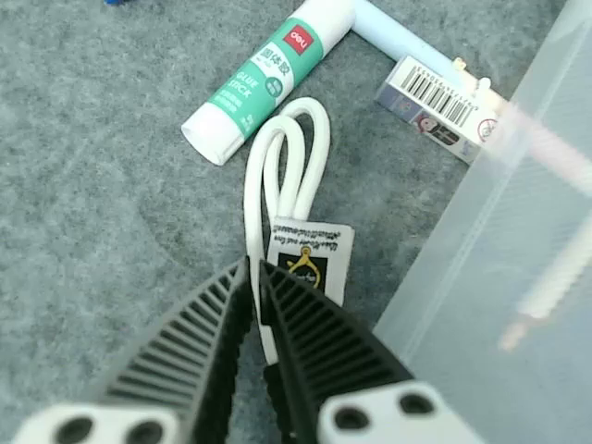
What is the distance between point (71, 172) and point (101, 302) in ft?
0.158

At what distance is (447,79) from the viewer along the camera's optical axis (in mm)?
162

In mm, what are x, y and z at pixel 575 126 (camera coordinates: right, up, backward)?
(108, 38, -161)

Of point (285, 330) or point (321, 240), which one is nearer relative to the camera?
point (285, 330)

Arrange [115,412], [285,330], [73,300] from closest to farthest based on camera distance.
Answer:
1. [115,412]
2. [285,330]
3. [73,300]

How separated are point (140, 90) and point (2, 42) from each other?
58mm

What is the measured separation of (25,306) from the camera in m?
0.140

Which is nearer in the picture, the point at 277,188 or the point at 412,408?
the point at 412,408

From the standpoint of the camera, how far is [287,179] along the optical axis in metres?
0.150

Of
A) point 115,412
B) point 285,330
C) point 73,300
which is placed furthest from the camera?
point 73,300

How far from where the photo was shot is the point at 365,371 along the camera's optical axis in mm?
86

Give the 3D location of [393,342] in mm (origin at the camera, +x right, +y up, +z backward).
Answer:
(35, -41, -147)

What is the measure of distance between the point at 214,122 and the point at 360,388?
0.104m

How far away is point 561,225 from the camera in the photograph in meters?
0.154

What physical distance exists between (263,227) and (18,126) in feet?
0.318

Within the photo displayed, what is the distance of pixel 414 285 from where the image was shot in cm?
15.1

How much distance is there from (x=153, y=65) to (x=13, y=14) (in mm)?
61

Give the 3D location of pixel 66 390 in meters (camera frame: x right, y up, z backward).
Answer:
(-0.074, -0.053, -0.136)

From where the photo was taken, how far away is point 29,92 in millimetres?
156

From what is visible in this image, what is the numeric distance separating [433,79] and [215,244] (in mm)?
104

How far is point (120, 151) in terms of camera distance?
153 millimetres

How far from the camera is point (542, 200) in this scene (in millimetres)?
155
